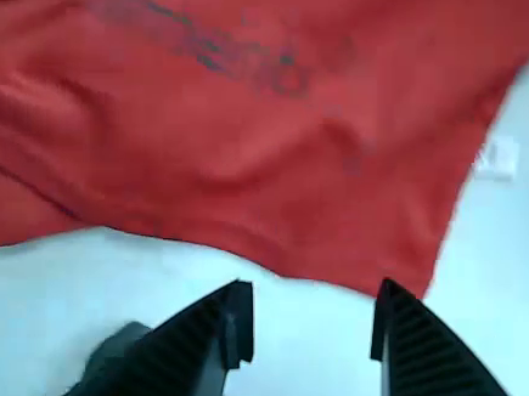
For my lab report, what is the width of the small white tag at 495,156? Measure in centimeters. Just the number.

1.5

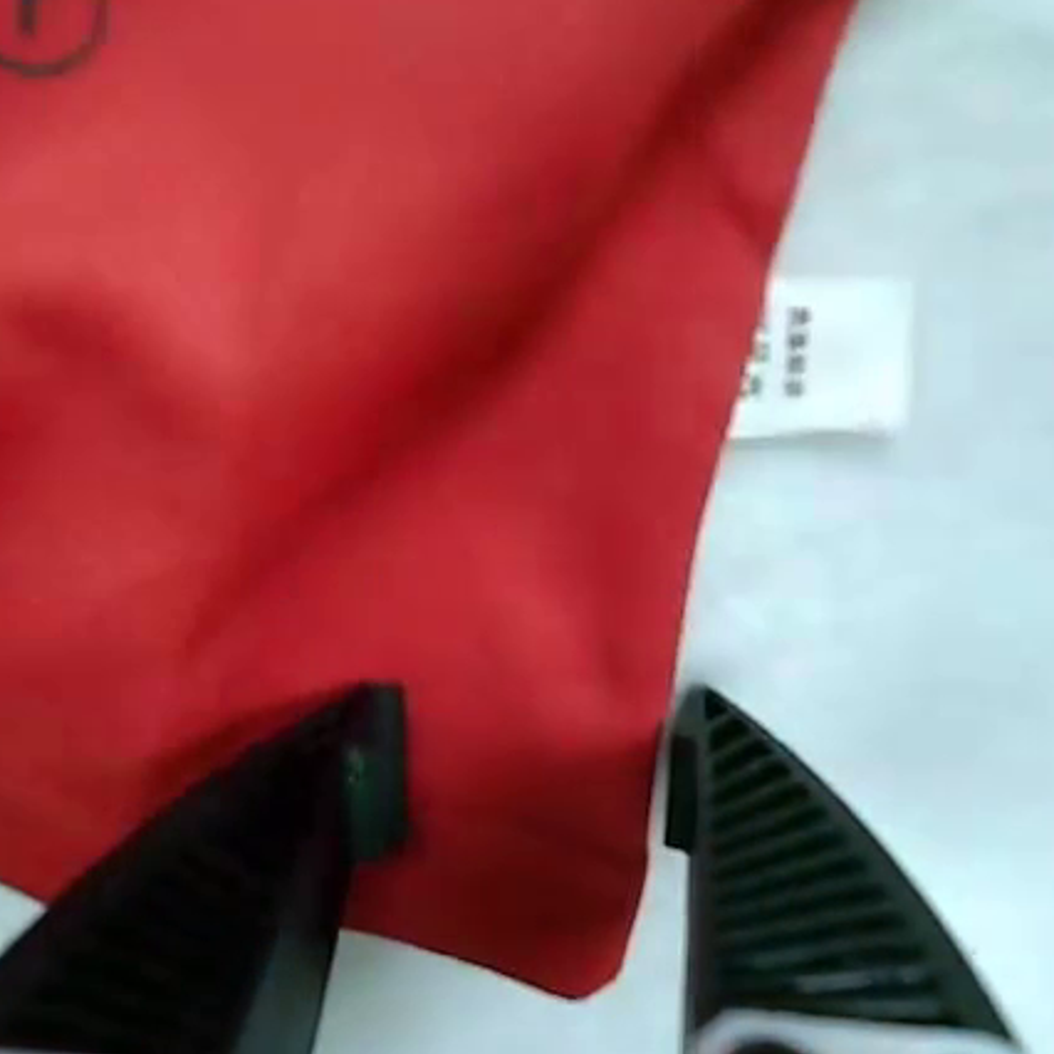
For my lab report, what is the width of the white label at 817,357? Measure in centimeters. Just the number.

1.6

